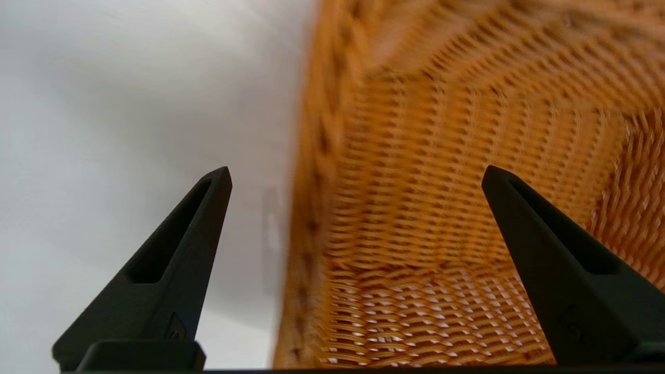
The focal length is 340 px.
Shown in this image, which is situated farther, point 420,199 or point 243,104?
point 420,199

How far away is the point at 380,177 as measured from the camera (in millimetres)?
198

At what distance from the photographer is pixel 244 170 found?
175 millimetres

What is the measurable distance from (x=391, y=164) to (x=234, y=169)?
89mm

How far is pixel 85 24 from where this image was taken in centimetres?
13.1

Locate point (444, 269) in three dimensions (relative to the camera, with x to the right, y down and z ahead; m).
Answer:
(0.077, 0.056, 0.241)

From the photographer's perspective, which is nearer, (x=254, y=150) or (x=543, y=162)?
(x=254, y=150)

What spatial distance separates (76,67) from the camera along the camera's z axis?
0.136 meters

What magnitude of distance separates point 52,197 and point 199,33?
0.327 ft

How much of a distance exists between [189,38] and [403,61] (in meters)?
0.101

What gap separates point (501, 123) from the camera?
0.685 feet

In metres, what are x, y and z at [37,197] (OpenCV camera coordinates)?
(-0.134, 0.002, 0.149)

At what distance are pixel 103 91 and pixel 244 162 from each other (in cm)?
6.7

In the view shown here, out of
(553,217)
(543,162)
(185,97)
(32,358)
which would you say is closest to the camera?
(553,217)

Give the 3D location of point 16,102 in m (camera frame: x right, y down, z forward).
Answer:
(-0.129, -0.036, 0.134)

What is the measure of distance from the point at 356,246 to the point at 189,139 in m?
0.115

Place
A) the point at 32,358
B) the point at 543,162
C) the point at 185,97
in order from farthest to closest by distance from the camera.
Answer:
the point at 543,162 → the point at 32,358 → the point at 185,97

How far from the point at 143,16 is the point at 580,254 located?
0.572ft

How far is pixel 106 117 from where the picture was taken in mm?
146

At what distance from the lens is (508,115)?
20.8 cm

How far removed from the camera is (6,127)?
0.445ft

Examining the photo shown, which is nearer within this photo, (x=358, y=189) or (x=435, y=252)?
(x=358, y=189)

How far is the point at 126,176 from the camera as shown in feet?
0.517
